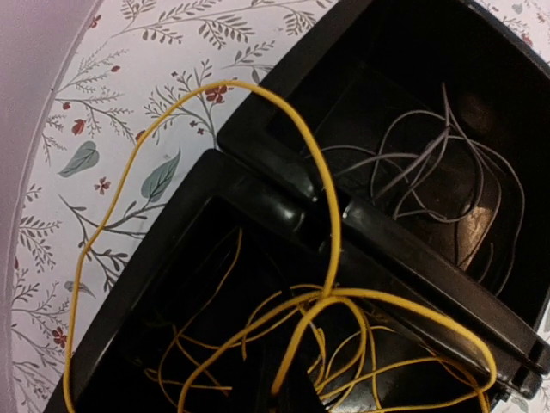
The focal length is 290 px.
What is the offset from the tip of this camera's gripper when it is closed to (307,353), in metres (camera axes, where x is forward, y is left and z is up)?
(0.039, -0.017, -0.024)

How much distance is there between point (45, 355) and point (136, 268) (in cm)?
15.7

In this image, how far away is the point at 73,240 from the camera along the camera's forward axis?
0.489 feet

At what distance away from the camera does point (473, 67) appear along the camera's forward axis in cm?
11.0

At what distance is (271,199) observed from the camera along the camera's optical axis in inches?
2.84

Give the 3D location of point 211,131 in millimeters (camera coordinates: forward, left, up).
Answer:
(159, 34, 40)

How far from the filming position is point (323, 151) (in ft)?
0.491

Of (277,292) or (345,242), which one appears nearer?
(345,242)

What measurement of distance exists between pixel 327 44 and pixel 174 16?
0.156 meters

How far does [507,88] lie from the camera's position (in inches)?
4.16

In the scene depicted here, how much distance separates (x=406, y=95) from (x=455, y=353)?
0.143m

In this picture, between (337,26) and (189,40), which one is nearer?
(337,26)

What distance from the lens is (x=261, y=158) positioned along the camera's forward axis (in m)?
0.072

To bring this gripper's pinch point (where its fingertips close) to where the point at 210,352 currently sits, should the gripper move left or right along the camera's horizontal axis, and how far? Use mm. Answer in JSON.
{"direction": "left", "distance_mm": 31}

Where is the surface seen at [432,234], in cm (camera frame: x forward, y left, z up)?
(14.3, -8.7, -1.7)

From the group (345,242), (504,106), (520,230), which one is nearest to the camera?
(345,242)

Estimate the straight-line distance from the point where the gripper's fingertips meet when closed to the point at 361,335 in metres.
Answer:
0.056

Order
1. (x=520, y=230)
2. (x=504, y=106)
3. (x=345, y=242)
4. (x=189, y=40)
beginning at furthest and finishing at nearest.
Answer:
(x=189, y=40) > (x=520, y=230) > (x=504, y=106) > (x=345, y=242)

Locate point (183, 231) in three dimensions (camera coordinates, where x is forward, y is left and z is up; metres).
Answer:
(0.072, 0.023, -0.007)

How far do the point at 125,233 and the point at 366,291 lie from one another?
13.4cm

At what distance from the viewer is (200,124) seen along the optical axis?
16.0cm

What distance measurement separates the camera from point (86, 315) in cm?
14.1

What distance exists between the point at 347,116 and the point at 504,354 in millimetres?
135

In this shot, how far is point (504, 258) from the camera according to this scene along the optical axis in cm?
13.7

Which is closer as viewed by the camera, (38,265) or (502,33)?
(502,33)

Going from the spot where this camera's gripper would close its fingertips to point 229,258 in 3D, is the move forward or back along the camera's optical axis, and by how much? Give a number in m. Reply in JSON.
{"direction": "forward", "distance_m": 0.045}
